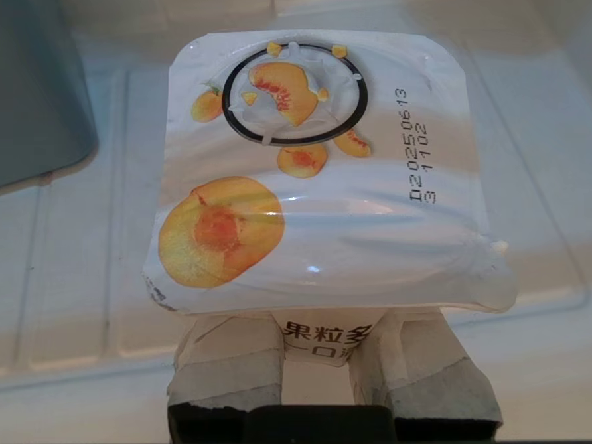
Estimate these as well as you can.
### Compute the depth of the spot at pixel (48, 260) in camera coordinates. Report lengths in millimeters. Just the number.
267

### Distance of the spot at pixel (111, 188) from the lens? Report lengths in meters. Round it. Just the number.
0.29

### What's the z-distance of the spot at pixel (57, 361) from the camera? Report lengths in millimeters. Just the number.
240

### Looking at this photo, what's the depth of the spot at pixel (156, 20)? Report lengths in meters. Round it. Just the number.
0.35

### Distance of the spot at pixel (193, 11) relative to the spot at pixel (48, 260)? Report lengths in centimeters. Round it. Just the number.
23

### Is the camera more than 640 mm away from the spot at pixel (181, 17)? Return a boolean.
False

